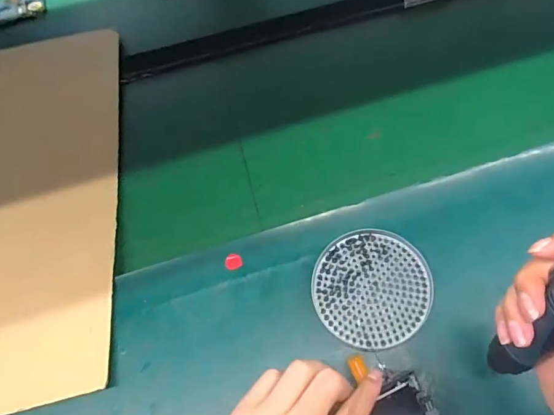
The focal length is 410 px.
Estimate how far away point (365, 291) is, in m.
0.395
